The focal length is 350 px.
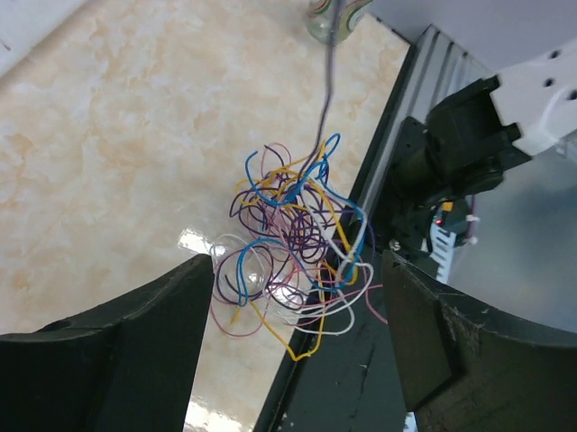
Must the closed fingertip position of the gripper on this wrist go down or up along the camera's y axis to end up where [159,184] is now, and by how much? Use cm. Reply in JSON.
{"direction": "up", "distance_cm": 4.8}

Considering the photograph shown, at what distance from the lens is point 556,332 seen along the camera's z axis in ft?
0.220

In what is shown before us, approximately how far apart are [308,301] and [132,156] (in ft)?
0.685

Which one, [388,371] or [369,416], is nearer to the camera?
[369,416]

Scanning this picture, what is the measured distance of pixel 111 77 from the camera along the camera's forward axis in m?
0.329

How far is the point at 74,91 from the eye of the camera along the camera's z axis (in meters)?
0.311

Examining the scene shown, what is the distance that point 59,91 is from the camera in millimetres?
307

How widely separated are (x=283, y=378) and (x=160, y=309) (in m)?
0.241

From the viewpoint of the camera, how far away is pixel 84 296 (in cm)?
26.5

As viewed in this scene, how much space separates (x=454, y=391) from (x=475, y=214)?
43.3 cm

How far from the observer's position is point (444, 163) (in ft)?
1.040

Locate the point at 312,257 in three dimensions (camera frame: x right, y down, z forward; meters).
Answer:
(0.019, 0.041, 0.351)

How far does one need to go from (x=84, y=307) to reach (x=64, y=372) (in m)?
0.243

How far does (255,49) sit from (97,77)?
0.573 ft

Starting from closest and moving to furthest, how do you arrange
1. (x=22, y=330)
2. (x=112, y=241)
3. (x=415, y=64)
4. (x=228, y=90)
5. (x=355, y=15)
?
(x=22, y=330) → (x=112, y=241) → (x=228, y=90) → (x=355, y=15) → (x=415, y=64)

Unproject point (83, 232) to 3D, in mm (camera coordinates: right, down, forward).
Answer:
(-167, 13, 279)

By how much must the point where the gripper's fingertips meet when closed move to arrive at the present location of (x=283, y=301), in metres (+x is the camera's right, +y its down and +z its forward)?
(-0.010, 0.059, 0.176)

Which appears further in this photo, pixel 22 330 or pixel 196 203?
pixel 196 203

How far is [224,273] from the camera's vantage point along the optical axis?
12.29 inches

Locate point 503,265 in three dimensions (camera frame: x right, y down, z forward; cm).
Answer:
(27.3, 6.3, 45.3)

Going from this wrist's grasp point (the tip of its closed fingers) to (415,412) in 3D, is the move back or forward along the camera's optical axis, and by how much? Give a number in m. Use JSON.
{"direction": "back", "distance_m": 0.043}

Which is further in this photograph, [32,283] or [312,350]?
[312,350]

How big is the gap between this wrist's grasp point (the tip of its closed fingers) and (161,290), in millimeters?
61

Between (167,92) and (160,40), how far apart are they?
0.206ft

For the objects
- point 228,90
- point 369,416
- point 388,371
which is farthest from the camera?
point 228,90

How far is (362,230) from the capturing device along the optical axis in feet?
1.216

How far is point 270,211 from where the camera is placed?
343mm
